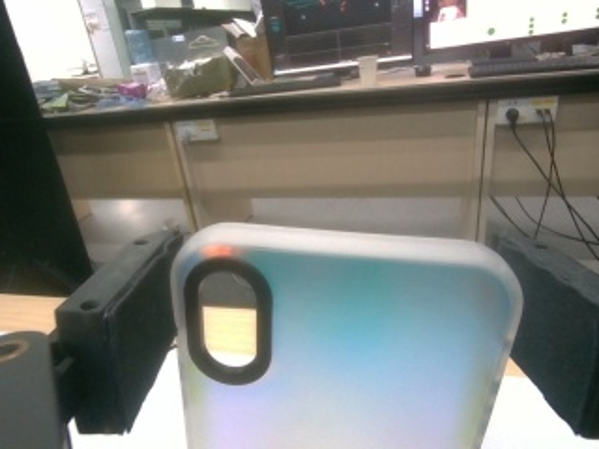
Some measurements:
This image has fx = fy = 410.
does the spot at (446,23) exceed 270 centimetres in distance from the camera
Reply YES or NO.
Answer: NO
